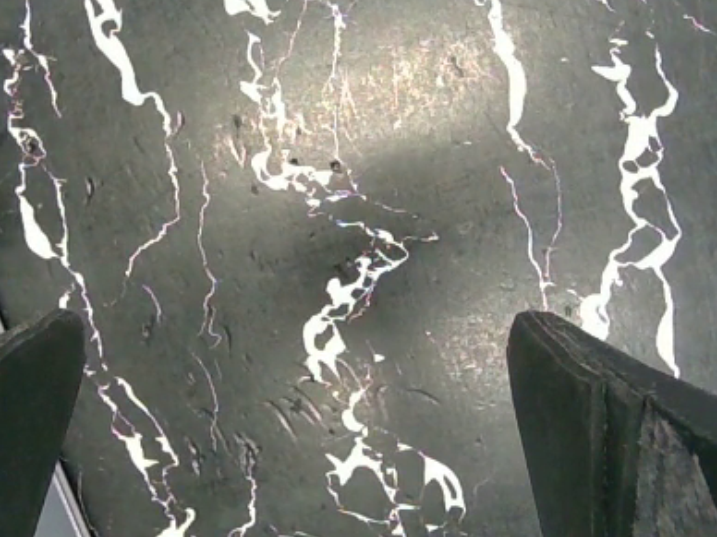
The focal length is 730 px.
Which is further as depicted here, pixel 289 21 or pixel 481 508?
pixel 481 508

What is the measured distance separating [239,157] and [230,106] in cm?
2.0

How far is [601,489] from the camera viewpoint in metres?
0.104

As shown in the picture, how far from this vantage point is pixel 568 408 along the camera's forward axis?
11.7 centimetres

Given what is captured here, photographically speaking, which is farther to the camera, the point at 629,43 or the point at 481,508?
the point at 481,508

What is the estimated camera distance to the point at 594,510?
0.350 feet

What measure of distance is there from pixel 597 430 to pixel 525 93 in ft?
0.632

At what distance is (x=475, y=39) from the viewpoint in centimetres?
27.1

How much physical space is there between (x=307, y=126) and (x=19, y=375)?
0.180 metres

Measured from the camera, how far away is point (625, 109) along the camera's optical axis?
0.273 metres

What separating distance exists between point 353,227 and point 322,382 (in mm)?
64

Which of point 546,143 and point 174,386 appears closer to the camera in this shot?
point 546,143

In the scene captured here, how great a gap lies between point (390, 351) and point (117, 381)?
11.4cm

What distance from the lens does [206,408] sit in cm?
29.9

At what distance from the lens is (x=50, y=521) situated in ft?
0.952

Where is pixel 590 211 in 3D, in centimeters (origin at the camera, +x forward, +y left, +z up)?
(27.9, -8.8, 2.2)

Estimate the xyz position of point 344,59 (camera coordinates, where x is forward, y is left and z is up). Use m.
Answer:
(0.274, 0.005, 0.079)

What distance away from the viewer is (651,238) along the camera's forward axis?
0.280 m

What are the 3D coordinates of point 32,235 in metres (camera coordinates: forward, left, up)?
(0.290, 0.133, 0.014)

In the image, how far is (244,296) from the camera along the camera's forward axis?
29.1cm

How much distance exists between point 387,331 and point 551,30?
0.428ft
